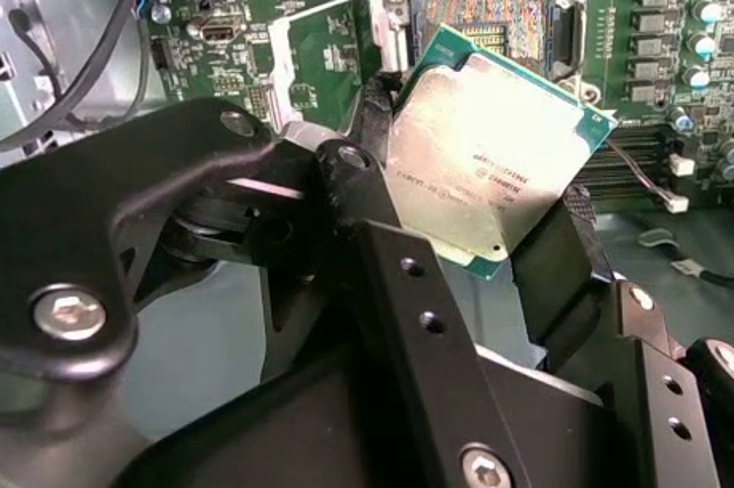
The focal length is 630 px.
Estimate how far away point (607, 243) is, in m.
0.30
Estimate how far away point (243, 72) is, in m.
0.28
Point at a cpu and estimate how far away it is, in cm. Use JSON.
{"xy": [498, 158], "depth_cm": 14.1}
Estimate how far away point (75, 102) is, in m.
0.22
